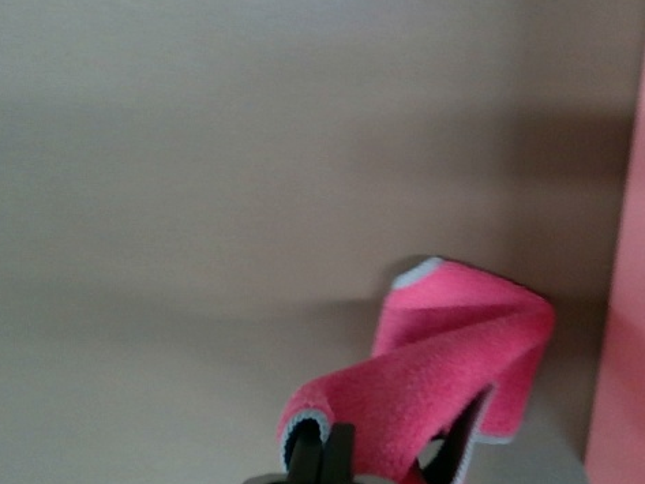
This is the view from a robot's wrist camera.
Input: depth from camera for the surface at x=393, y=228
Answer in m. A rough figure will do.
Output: 0.26 m
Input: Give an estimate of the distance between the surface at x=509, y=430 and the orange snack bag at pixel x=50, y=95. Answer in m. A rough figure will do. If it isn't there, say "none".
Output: none
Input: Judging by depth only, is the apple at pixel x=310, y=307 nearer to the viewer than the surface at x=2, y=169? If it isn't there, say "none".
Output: none
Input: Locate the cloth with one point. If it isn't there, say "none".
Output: x=464, y=356
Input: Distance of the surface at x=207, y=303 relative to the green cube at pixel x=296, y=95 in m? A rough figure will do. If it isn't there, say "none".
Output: none
